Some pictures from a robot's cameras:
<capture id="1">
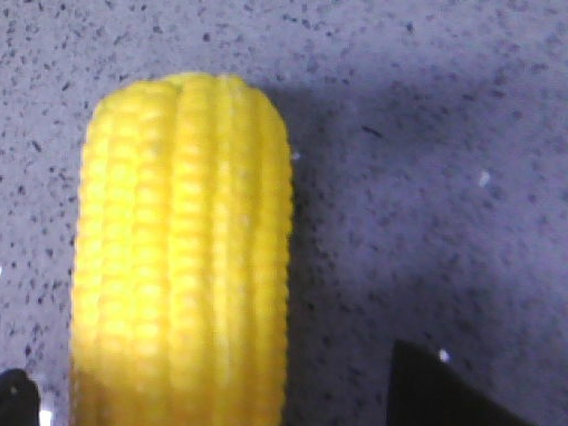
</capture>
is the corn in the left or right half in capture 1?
Left.
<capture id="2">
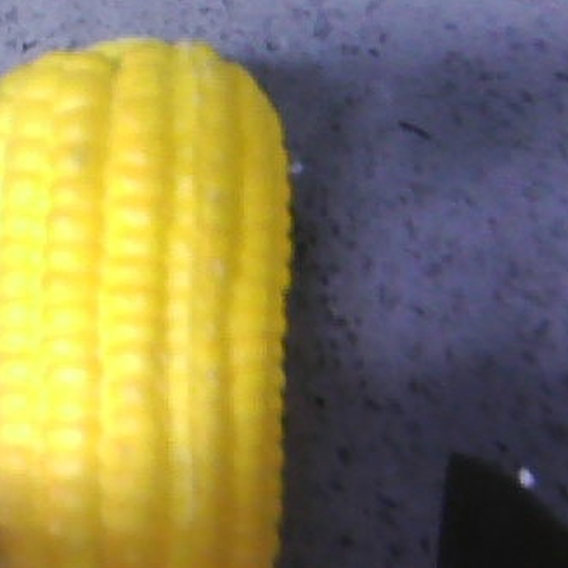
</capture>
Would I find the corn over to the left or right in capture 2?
Left.
